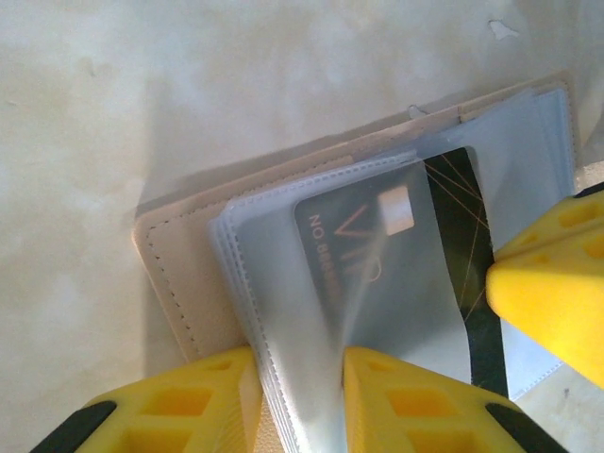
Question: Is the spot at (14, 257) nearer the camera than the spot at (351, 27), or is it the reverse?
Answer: The spot at (14, 257).

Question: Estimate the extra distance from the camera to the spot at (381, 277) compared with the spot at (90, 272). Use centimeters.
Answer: 2.9 cm.

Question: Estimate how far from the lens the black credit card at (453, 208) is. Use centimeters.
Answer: 10.6 cm.

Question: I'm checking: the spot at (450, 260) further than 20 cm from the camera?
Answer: No.

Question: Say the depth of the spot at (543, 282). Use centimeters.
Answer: 9.2 cm.

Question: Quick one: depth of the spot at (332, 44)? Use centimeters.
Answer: 9.3 cm.

